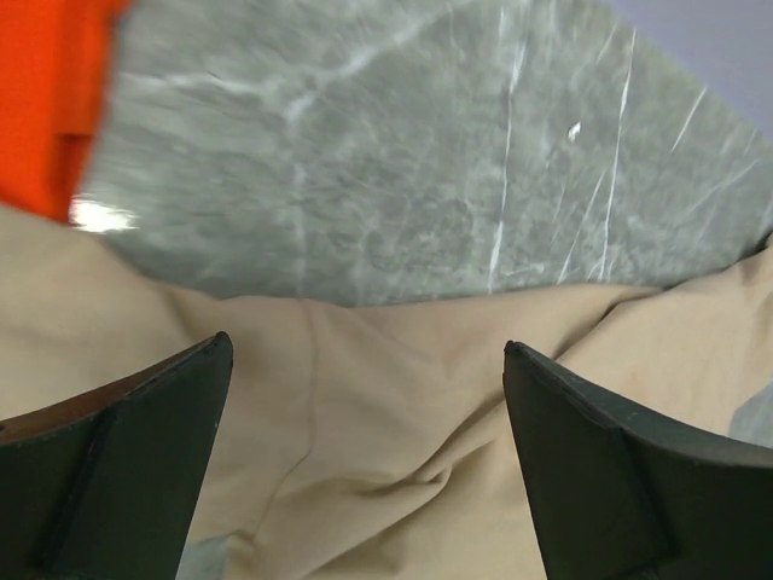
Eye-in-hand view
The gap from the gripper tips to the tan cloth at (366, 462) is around 141 mm.
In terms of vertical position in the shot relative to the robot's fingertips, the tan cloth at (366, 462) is further down.
